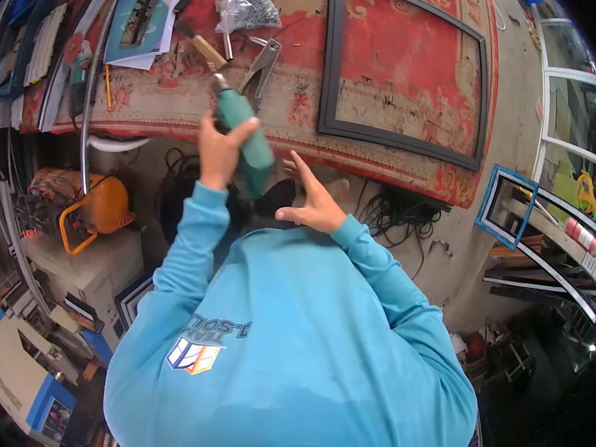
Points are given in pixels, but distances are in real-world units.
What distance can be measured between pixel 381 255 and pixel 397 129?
0.346 metres

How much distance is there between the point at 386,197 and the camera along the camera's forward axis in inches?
55.26

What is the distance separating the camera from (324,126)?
51.3 cm

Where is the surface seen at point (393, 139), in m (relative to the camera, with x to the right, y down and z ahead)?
(0.256, -0.217, 0.538)

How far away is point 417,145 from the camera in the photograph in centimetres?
54.8

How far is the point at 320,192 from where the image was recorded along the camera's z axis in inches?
16.19

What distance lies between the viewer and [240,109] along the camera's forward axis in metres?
0.342

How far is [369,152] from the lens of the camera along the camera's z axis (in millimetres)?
548

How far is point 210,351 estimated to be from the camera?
18.4 centimetres

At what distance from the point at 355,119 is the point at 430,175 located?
0.919 feet

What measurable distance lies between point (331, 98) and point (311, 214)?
292 mm

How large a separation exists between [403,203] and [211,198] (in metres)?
1.350

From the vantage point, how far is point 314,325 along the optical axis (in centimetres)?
24.3

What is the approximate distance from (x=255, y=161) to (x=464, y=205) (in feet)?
2.279

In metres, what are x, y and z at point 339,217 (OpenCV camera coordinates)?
(0.077, -0.010, 0.419)

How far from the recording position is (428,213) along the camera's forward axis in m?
1.430

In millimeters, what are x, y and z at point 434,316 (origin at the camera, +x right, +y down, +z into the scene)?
(240, 163, 323)

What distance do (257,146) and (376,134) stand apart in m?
0.337
